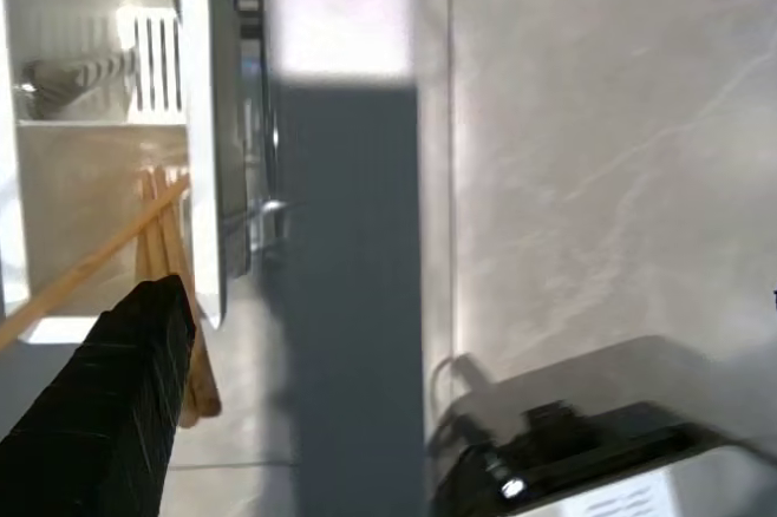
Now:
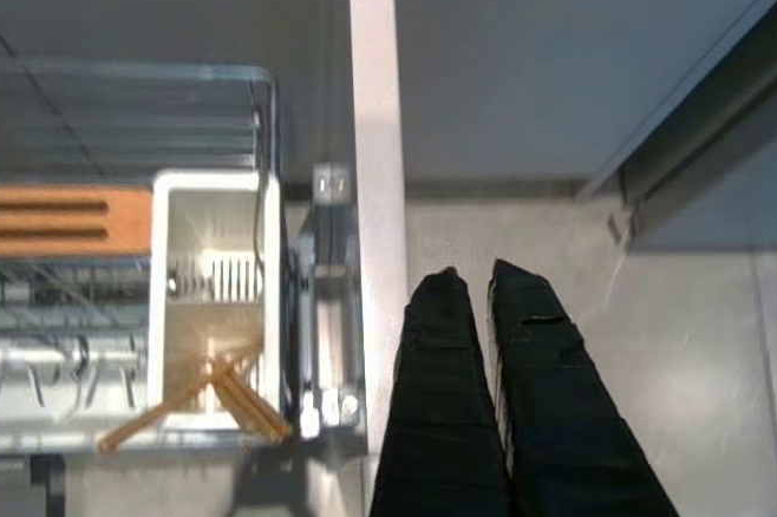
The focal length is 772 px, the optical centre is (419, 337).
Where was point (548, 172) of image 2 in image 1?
out of view
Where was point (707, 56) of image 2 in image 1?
out of view
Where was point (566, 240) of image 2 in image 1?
out of view
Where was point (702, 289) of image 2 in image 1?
out of view
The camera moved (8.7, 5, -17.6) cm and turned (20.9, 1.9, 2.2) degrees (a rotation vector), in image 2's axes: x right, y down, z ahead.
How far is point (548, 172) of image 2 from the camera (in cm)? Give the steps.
In image 1: out of view, so can't triangulate
Estimated depth ~ 97.2 cm
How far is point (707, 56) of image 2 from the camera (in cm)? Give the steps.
In image 1: out of view, so can't triangulate
Estimated depth ~ 70.9 cm
